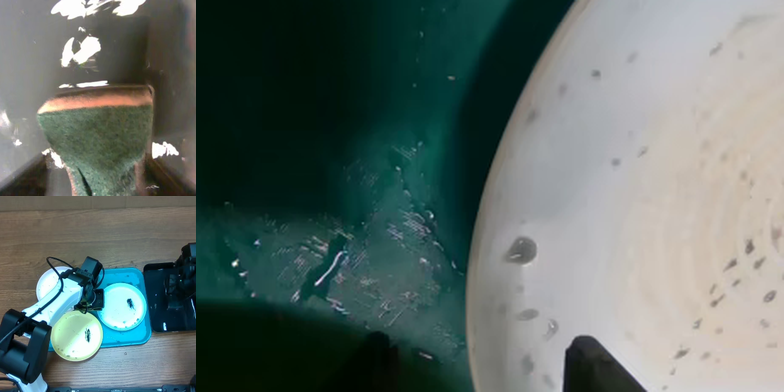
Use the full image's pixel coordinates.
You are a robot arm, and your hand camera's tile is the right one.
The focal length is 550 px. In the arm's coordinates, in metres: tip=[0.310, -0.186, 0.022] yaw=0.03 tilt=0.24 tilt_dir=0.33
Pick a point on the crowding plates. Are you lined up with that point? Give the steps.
Crowding plates: pixel (751, 199)
Spot straight below the gripper: (449, 276)
Gap right in the picture: about 0.070 m
Gap up in the picture: about 0.013 m
Picture right, in the arm's axes = (cos(yaw), sin(yaw)) = (cos(0.03), sin(0.03)) = (1.000, 0.030)
Picture up, in the arm's axes = (-sin(yaw), cos(yaw)) = (-0.030, 1.000)
Move = gap right * picture right + gap up * picture up = 0.070 * (1.000, 0.030) + 0.013 * (-0.030, 1.000) = (0.070, 0.015) m
New position = tip + move = (0.310, -0.186) + (0.070, 0.015) = (0.380, -0.171) m
Distance to move = sqrt(0.070^2 + 0.015^2) = 0.072 m
Lined up (within 0.02 m)? 0.072 >= 0.02, so no
